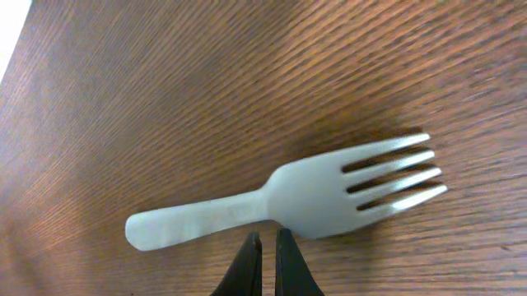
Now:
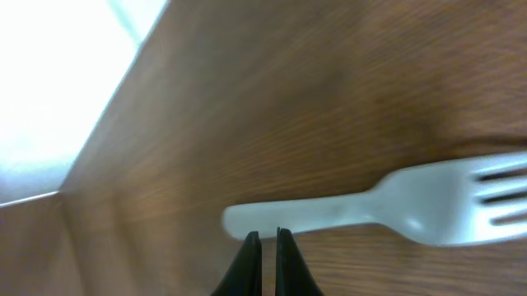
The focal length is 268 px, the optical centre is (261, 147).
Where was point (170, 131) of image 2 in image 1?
[62, 141]
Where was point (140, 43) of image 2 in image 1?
[14, 41]
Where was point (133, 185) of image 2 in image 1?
[30, 211]
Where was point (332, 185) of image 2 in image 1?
[228, 176]
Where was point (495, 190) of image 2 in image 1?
[363, 156]
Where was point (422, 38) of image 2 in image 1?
[288, 11]
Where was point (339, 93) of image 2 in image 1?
[222, 76]
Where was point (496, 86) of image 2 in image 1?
[353, 54]
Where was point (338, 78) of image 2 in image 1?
[219, 60]
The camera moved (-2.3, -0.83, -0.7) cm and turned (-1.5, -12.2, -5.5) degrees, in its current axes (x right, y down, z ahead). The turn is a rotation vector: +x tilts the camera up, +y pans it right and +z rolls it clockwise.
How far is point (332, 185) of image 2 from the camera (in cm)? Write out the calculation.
Same point in image 1: (228, 176)
Lens distortion: small
With the camera's turn undone = (228, 176) rotated by (1.5, 12.2, 5.5) degrees = (283, 168)
Parallax in x = 283 - 332 = -49 px
Pixels from centre = 283 - 261 = 22 px
Depth = (focal length * move right - pixels from centre * move ahead) / parallax = (268 * (-2.3) - 22 * (-0.7)) / (-49) = (-616.4 - (-15.4)) / (-49) = -601 / (-49) = 12.3 cm
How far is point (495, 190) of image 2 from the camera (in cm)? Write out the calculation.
Same point in image 1: (363, 156)
Lens distortion: small
With the camera's turn undone = (363, 156) rotated by (1.5, 12.2, 5.5) degrees = (434, 163)
Parallax in x = 434 - 495 = -61 px
Pixels from centre = 434 - 261 = 173 px
Depth = (focal length * move right - pixels from centre * move ahead) / parallax = (268 * (-2.3) - 173 * (-0.7)) / (-61) = (-616.4 - (-121.1)) / (-61) = -495.3 / (-61) = 8.1 cm
